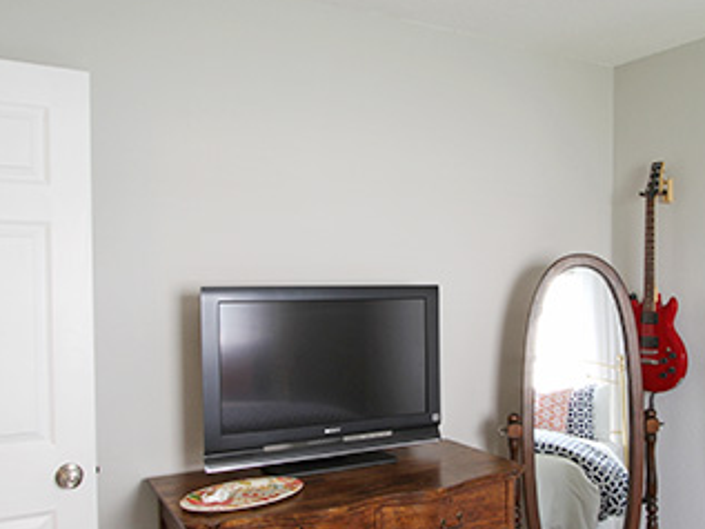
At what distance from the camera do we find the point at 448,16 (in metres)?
2.83

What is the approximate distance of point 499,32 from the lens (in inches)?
116

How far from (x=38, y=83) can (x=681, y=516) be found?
2.74 meters

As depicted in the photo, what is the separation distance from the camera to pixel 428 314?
264 cm

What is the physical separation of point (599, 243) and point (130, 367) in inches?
79.4

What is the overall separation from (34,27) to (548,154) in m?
1.91

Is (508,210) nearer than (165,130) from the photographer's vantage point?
No

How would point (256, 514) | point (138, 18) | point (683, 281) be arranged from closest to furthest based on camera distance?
point (256, 514) → point (138, 18) → point (683, 281)

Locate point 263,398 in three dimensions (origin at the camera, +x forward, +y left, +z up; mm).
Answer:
(2366, 266, -421)

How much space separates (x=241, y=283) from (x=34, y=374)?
0.68 m

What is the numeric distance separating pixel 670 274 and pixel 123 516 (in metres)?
2.25

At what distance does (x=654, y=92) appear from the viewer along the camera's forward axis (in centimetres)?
313

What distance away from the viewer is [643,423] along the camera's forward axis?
2857mm

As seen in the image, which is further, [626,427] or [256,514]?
[626,427]

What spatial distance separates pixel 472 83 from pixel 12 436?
2.01m

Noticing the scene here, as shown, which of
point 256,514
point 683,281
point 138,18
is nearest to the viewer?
point 256,514

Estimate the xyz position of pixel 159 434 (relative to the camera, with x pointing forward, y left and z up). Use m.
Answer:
(2.43, 0.59, -0.54)

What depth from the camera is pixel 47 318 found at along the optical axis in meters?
2.16

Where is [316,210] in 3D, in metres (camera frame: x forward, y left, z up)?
(2.70, 0.11, 0.18)

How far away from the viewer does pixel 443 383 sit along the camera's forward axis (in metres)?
2.90

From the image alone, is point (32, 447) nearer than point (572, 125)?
Yes

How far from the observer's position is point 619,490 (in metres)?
2.86

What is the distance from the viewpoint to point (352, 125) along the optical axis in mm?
2770
